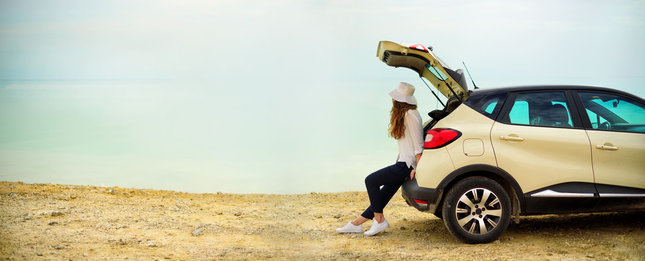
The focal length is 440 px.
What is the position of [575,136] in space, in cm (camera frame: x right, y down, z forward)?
(257, 6, 452)

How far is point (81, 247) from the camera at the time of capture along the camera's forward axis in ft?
16.4

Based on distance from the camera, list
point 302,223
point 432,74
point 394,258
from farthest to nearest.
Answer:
point 302,223
point 432,74
point 394,258

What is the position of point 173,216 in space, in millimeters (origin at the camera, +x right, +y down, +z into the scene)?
(-2284, 1315, 6789)

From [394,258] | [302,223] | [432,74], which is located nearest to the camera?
[394,258]

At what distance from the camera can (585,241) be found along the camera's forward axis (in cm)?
474

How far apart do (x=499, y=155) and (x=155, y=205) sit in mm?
5647

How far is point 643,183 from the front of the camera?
4.56m

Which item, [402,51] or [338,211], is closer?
[402,51]

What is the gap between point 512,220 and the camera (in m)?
5.68

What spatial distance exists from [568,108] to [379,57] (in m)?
2.17

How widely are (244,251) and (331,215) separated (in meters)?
2.17

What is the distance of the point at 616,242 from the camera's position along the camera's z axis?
4.68 metres

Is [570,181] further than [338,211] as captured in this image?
No

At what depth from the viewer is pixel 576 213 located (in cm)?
497

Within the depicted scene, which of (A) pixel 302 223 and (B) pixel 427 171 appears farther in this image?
(A) pixel 302 223

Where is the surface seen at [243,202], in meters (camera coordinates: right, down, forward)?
(-1.47, 1.34, 8.27)

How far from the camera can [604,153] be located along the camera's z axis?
452 cm

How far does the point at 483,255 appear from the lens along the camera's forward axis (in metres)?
4.37

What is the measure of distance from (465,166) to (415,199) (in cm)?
64

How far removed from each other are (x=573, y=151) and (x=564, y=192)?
0.43m

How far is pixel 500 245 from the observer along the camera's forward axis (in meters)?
4.66

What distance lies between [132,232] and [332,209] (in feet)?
10.0
